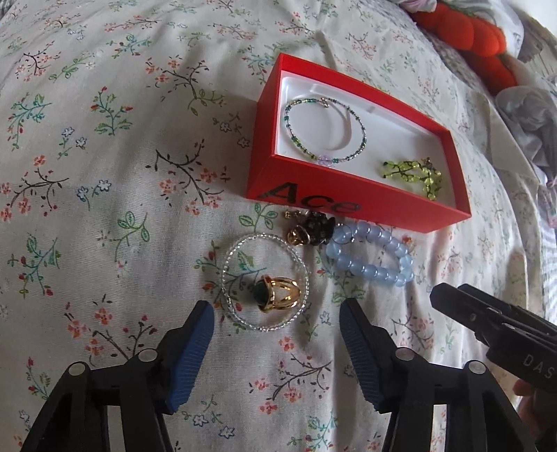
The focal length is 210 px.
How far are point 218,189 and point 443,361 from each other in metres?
0.256

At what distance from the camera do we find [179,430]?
11.0 cm

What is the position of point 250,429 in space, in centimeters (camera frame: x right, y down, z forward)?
(-1.8, 12.2, 12.5)

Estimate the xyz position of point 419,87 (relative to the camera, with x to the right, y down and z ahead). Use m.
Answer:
(0.247, -0.259, 0.349)

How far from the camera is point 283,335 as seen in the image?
157 millimetres

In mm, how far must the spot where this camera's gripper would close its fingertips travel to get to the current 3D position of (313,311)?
49

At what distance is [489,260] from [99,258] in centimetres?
43.8

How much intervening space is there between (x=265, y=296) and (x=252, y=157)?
0.094m

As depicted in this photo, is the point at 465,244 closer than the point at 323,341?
No

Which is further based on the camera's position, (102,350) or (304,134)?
(304,134)

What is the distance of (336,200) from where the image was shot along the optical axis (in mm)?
167

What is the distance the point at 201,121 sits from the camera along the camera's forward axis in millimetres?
168

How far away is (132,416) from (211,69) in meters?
0.233

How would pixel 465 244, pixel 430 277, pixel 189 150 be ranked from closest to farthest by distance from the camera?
pixel 189 150
pixel 430 277
pixel 465 244

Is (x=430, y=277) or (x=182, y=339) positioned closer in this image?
(x=182, y=339)

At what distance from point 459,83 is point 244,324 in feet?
1.984

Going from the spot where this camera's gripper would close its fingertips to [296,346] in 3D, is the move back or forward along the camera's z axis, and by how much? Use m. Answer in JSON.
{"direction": "forward", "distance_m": 0.028}

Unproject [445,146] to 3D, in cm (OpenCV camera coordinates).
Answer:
(16.1, -8.5, 20.0)

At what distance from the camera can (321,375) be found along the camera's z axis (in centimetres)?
15.6

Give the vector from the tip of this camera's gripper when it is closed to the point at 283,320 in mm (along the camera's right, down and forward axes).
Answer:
(3, 21, 30)

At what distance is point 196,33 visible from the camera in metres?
0.189

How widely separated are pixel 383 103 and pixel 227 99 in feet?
0.422

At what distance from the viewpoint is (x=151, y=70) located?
160mm

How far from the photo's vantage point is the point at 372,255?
0.194 metres

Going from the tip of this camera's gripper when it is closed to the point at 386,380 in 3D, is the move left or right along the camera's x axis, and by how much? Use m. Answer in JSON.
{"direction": "right", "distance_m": 0.032}

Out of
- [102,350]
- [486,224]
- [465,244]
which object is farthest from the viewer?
[486,224]

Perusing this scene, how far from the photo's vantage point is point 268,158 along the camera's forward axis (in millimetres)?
125
